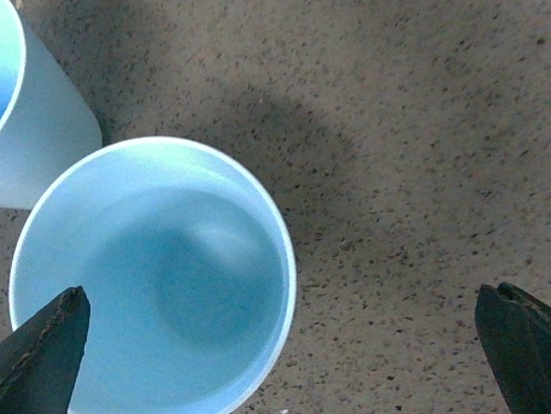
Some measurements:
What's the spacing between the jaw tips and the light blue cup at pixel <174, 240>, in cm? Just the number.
11.2
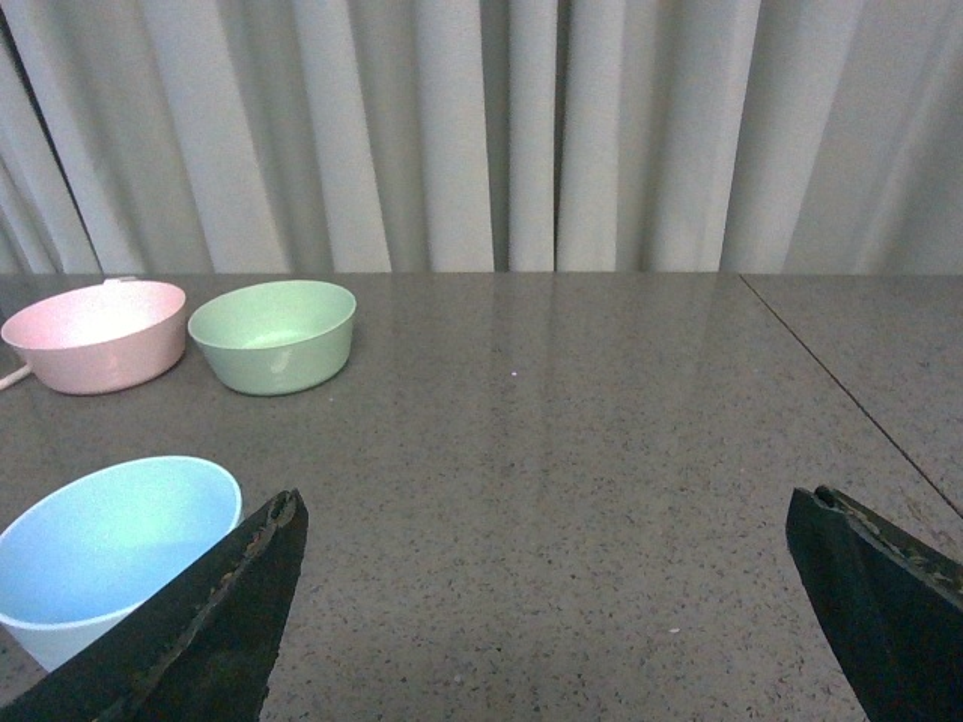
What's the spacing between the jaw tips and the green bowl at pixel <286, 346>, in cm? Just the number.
32.3
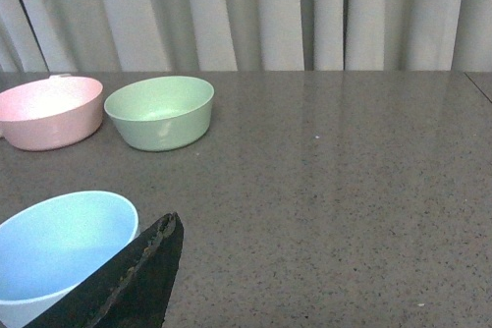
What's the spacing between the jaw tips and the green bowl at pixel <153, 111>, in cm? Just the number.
43.1
